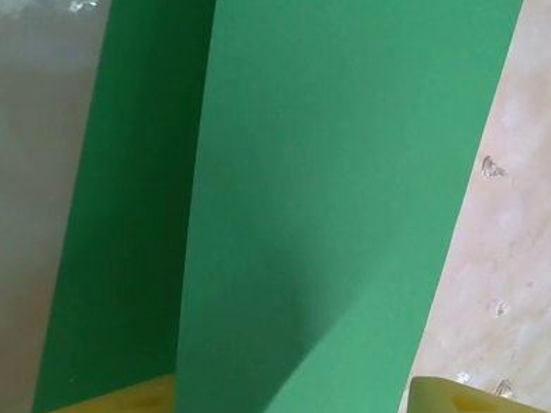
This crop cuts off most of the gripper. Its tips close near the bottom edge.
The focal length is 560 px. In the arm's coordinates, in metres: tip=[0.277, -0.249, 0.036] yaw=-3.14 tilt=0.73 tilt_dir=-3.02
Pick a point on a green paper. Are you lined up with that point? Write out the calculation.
Green paper: pixel (113, 319)
Spot straight below the gripper: (235, 339)
Gap right in the image ≈ -0.023 m
Gap up in the image ≈ 0.015 m
Image right, in the arm's axes = (cos(yaw), sin(yaw)) = (cos(-3.14), sin(-3.14)) = (-1.000, -0.002)
Image up, in the arm's axes = (-sin(yaw), cos(yaw)) = (0.002, -1.000)
Move = gap right · image right + gap up · image up = -0.023 · (-1.000, -0.002) + 0.015 · (0.002, -1.000) = (0.023, -0.015) m
New position = tip + move = (0.277, -0.249) + (0.023, -0.015) = (0.300, -0.264) m
Distance to move = √(0.023² + (-0.015)²) = 0.027 m
Lined up (within 0.02 m)? 0.027 ≥ 0.02, so no
